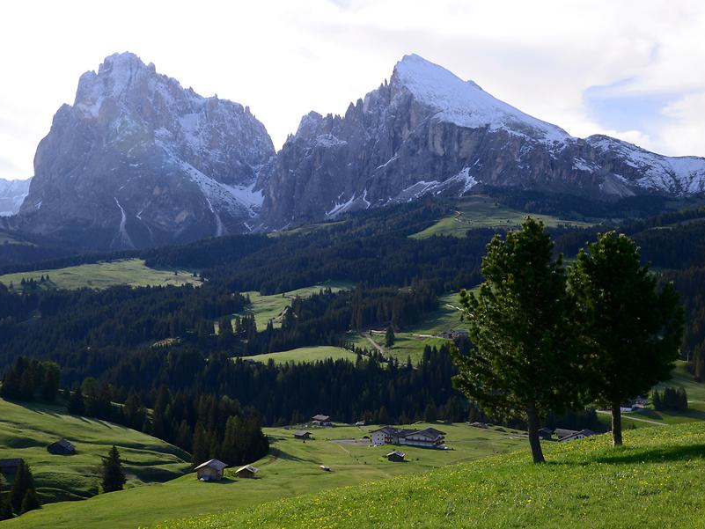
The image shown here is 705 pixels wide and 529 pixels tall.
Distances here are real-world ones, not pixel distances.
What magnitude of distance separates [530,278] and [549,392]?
6.75 m

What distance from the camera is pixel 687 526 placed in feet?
70.5

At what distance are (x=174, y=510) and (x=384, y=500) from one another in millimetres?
39710

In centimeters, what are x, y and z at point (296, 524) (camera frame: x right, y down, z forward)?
(-268, 1239, 3229)

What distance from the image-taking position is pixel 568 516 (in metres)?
24.9

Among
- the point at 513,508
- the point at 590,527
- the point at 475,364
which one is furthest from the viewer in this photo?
the point at 475,364

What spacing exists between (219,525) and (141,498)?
44942 mm

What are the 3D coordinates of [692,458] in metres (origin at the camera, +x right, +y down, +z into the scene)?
(15.83, 9.02, 31.48)

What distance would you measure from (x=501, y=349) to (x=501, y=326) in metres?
1.57

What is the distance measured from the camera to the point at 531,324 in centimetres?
3932

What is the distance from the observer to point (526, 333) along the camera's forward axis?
1532 inches

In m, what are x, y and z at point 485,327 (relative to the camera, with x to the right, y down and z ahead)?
(8.02, 3.83, 40.80)

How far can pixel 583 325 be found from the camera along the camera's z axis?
1590 inches

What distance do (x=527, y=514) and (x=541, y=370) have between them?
552 inches

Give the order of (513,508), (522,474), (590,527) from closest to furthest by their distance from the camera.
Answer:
1. (590,527)
2. (513,508)
3. (522,474)

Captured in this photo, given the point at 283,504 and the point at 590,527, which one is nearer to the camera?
the point at 590,527

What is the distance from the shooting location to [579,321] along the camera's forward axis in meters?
40.7

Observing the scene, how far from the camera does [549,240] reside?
40476mm

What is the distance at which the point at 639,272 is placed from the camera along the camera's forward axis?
4053 centimetres

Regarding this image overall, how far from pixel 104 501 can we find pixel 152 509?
1233cm

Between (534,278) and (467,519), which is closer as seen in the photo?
(467,519)

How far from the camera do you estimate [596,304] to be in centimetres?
4044

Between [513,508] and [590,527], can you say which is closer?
[590,527]
